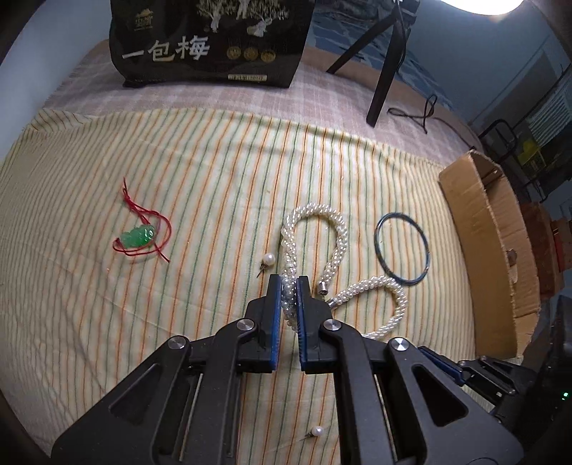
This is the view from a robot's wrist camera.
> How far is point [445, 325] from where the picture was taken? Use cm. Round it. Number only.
16
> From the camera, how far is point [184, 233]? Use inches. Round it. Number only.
6
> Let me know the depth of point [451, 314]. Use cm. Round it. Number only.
17
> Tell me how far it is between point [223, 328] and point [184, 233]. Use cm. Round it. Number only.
9
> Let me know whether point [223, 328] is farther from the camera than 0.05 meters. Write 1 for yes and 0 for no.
1
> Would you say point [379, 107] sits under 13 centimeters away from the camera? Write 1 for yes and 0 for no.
0
